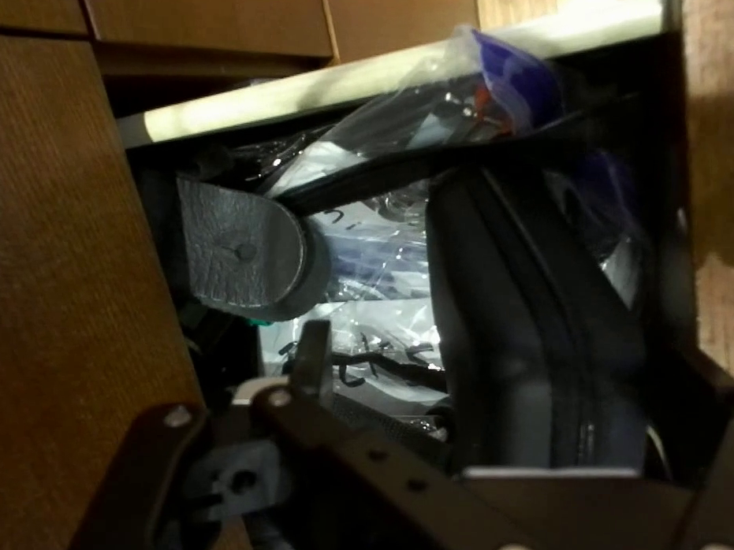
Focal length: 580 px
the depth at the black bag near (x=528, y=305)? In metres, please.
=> 0.167
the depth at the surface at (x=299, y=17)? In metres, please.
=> 0.379
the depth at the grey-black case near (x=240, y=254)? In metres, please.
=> 0.270
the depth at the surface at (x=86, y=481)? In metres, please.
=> 0.190
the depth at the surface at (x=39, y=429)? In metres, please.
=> 0.177
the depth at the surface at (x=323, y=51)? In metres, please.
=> 0.406
